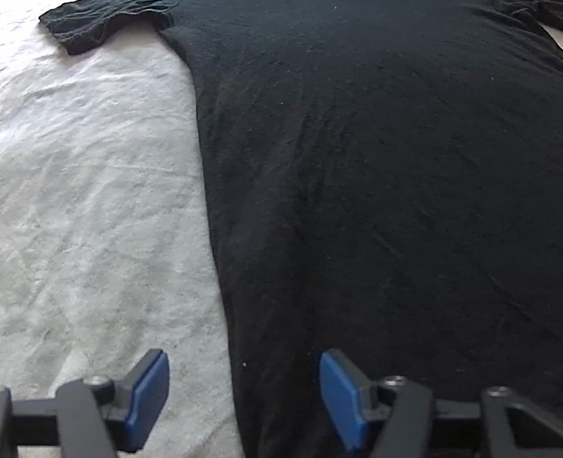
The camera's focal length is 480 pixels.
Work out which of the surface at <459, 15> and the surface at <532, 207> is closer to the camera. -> the surface at <532, 207>
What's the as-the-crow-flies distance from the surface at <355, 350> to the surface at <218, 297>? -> 6.9 cm
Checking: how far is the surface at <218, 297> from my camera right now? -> 22.5 cm
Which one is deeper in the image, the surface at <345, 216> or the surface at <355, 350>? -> the surface at <345, 216>
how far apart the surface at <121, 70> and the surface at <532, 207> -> 31.6 cm
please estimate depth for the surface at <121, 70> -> 35.7 cm
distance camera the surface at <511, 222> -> 24.8 cm
